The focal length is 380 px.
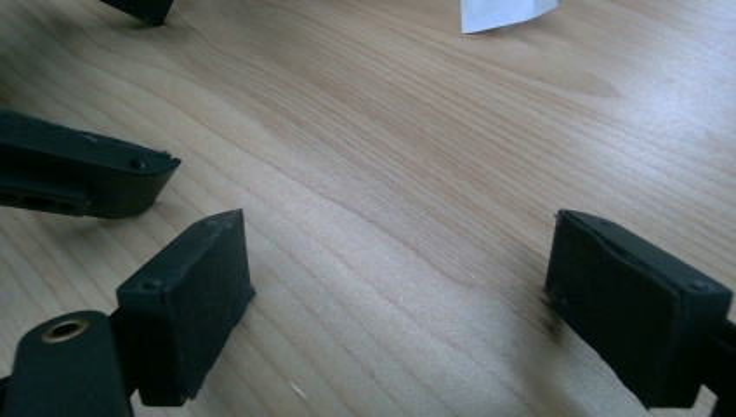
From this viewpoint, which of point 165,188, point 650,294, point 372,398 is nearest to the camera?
point 650,294

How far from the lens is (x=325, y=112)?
13.0 cm

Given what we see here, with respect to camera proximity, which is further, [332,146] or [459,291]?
[332,146]

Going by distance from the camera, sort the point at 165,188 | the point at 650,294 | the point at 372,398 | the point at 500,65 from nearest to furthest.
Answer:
1. the point at 650,294
2. the point at 372,398
3. the point at 165,188
4. the point at 500,65

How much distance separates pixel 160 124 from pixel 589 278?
0.438 ft

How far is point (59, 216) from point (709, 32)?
24.4 centimetres

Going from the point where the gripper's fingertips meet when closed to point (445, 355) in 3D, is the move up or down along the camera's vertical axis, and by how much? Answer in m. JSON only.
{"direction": "down", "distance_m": 0.030}

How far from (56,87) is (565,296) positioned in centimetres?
17.8

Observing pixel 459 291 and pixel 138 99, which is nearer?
pixel 459 291

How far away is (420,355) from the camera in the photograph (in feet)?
0.303

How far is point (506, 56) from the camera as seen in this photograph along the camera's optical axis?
0.144 m

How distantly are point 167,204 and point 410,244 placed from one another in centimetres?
7.3

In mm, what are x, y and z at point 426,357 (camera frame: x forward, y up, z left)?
(92, -36, -14)

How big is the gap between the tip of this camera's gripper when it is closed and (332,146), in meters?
0.035

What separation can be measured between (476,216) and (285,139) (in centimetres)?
6.5

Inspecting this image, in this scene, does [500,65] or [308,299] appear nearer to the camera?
[308,299]

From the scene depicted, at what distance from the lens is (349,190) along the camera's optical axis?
115 millimetres

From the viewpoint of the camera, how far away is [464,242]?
0.350 ft

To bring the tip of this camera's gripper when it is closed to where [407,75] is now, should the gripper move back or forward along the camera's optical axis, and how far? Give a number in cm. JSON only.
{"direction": "forward", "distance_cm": 2.7}

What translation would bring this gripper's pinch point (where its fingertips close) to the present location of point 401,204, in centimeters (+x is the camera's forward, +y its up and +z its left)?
(0.0, 0.8, -0.2)

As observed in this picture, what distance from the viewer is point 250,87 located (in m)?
0.136

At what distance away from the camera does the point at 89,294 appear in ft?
0.326

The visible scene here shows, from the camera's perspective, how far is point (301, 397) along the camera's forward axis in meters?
0.088

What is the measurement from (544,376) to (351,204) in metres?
0.067

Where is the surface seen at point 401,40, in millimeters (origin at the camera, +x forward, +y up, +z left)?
(148, 66, -14)

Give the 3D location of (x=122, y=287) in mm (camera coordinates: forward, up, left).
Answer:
(57, -12, 37)

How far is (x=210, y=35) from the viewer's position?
150mm
